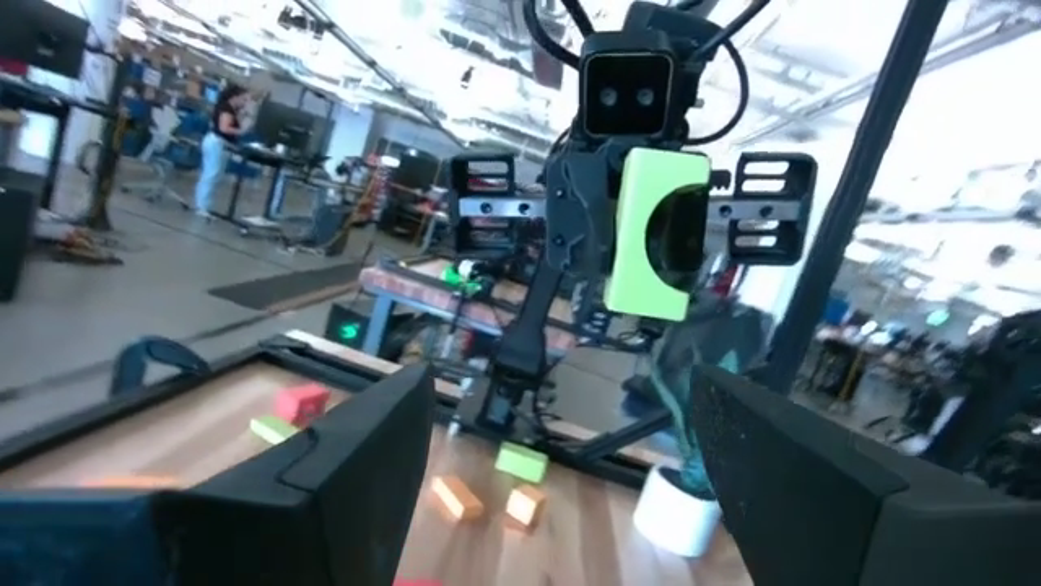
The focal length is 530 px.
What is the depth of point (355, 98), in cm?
555.4
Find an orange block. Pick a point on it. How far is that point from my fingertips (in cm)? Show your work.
Where the fingertips would meet: at (572, 389), depth ≈ 11.0 cm
Orange block: at (464, 505), depth ≈ 56.7 cm
Forward = object depth - fingertip depth = 56.7 - 11.0 = 45.7 cm
Right of the fingertips ≈ -7.4 cm
Down from the fingertips ≈ 20.5 cm
Total distance = √(forward² + right² + down²) = √(45.7² + (-7.4)² + 20.5²) = 50.6 cm
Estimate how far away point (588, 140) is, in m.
0.281
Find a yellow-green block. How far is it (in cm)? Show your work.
Pixel: (522, 463)
Edge pixels: (498, 453), (545, 471)
Apparent size = √((545 - 498)² + (471 - 453)²) = 50 px
Physical size ≈ 6.7 cm
Distance = focal length · physical size / apparent size = 530 · 6.7 / 50 = 71.0 cm
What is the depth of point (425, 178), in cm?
560.9
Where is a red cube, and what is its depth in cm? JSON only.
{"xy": [301, 399], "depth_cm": 65.4}
